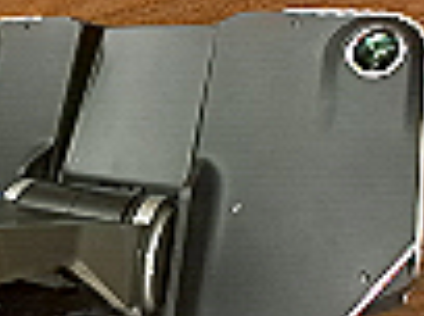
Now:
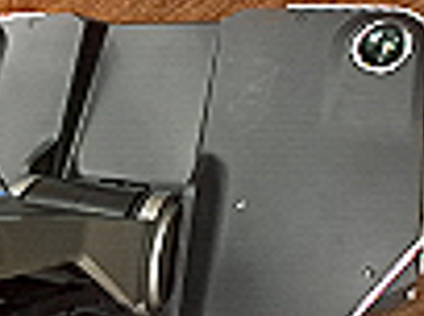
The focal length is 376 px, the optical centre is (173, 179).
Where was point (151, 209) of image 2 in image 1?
moved
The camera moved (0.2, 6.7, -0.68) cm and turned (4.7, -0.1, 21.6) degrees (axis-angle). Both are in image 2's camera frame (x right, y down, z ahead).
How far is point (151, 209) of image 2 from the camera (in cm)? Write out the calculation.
Same point in image 1: it moved, so can't triangulate
Estimated depth: about 33.8 cm
